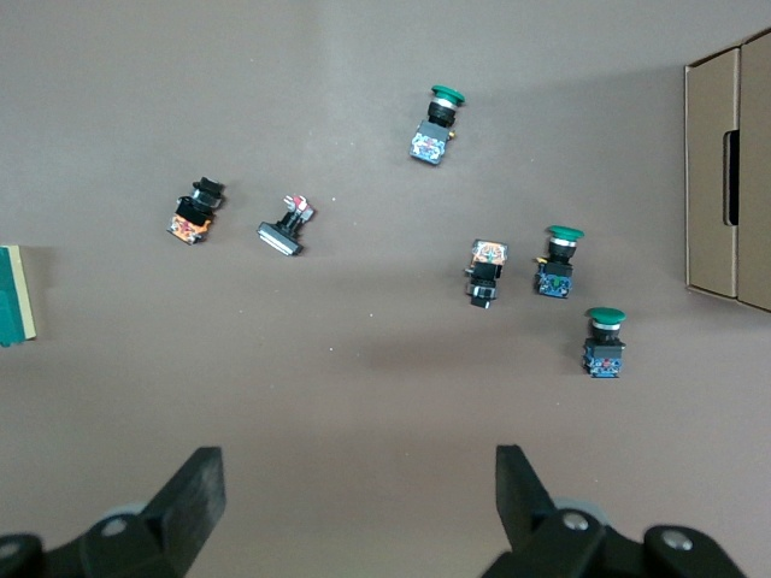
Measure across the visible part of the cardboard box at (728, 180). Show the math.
Physical span: about 24.0 cm
Edge pixels: (728, 48), (728, 296)
Apparent span = 296 - 48 = 248 px
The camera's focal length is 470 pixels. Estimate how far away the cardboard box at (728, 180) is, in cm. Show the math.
Depth = focal length * physical span / apparent span = 470 * 24.0 / 248 = 45.5 cm
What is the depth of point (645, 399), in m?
0.578
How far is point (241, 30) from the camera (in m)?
0.523
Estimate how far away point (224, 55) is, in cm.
52.9
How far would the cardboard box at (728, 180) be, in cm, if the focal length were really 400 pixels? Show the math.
Depth = focal length * physical span / apparent span = 400 * 24.0 / 248 = 38.7 cm
